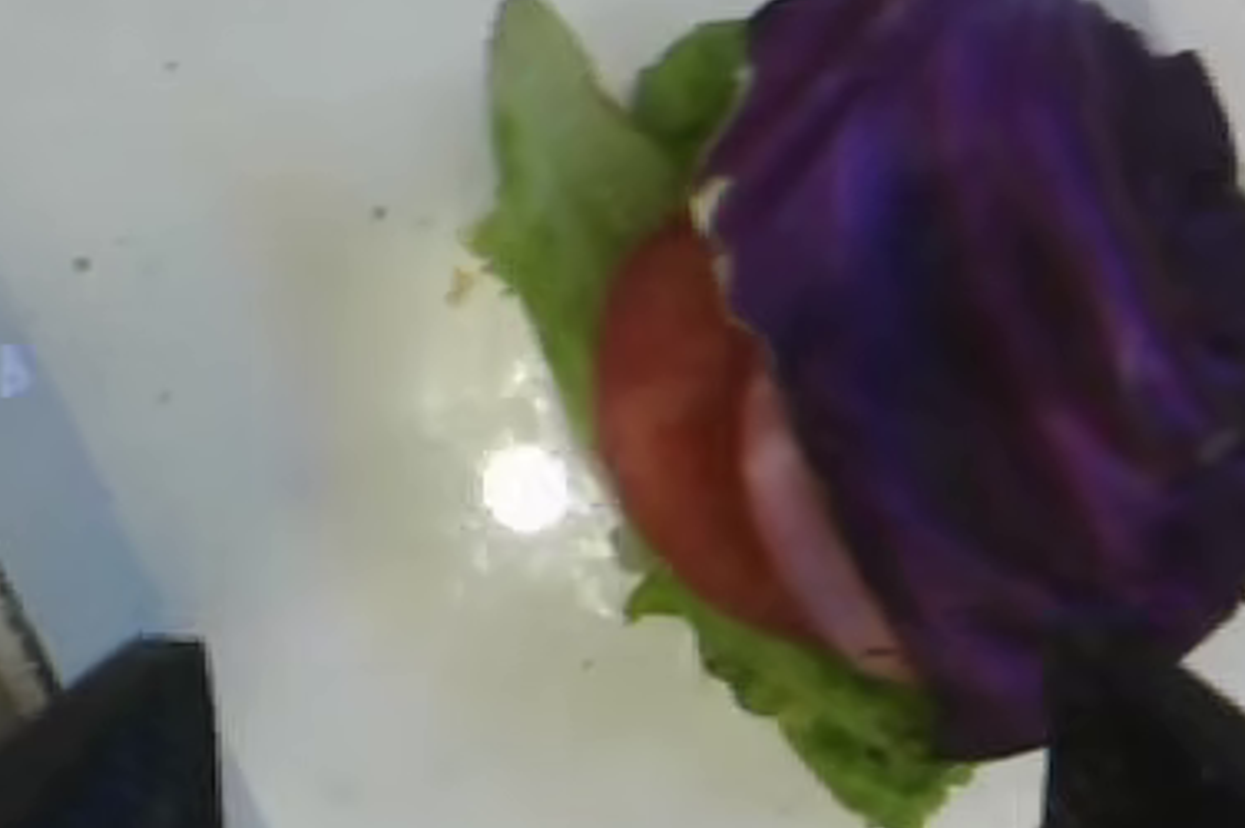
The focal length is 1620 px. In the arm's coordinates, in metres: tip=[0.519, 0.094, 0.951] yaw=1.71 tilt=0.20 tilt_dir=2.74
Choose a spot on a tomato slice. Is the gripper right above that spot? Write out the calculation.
Tomato slice: at (670, 428)
Going straight down, the gripper lands at: (539, 410)
Error right in the image ≈ 0.014 m
Error up in the image ≈ 0.006 m
Image right, in the arm's axes = (cos(yaw), sin(yaw)) = (cos(1.71), sin(1.71)) = (-0.139, 0.990)
Image up, in the arm's axes = (-sin(yaw), cos(yaw)) = (-0.990, -0.139)
Move = error right × image right + error up × image up = 0.014 × (-0.139, 0.990) + 0.006 × (-0.990, -0.139) = (-0.008, 0.013) m
New position = tip + move = (0.519, 0.094) + (-0.008, 0.013) = (0.511, 0.107) m
Distance to move = √((-0.008)² + 0.013²) = 0.015 m
Lined up (within 0.02 m)? 0.015 < 0.02, so yes
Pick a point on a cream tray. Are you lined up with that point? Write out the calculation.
Cream tray: at (392, 753)
Going straight down, the gripper lands at: (539, 410)
Error right in the image ≈ -0.022 m
Error up in the image ≈ -0.052 m
Image right, in the arm's axes = (cos(yaw), sin(yaw)) = (cos(1.71), sin(1.71)) = (-0.139, 0.990)
Image up, in the arm's axes = (-sin(yaw), cos(yaw)) = (-0.990, -0.139)
Move = error right × image right + error up × image up = -0.022 × (-0.139, 0.990) + (-0.052) × (-0.990, -0.139) = (0.055, -0.015) m
New position = tip + move = (0.519, 0.094) + (0.055, -0.015) = (0.574, 0.079) m
Distance to move = √(0.055² + (-0.015)²) = 0.057 m
Lined up (within 0.02 m)? 0.057 ≥ 0.02, so no
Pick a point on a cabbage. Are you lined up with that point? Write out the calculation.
Cabbage: at (1018, 319)
Going straight down, the gripper lands at: (539, 410)
Error right in the image ≈ 0.049 m
Error up in the image ≈ 0.021 m
Image right, in the arm's axes = (cos(yaw), sin(yaw)) = (cos(1.71), sin(1.71)) = (-0.139, 0.990)
Image up, in the arm's axes = (-sin(yaw), cos(yaw)) = (-0.990, -0.139)
Move = error right × image right + error up × image up = 0.049 × (-0.139, 0.990) + 0.021 × (-0.990, -0.139) = (-0.028, 0.046) m
New position = tip + move = (0.519, 0.094) + (-0.028, 0.046) = (0.491, 0.140) m
Distance to move = √((-0.028)² + 0.046²) = 0.054 m
Lined up (within 0.02 m)? 0.054 ≥ 0.02, so no
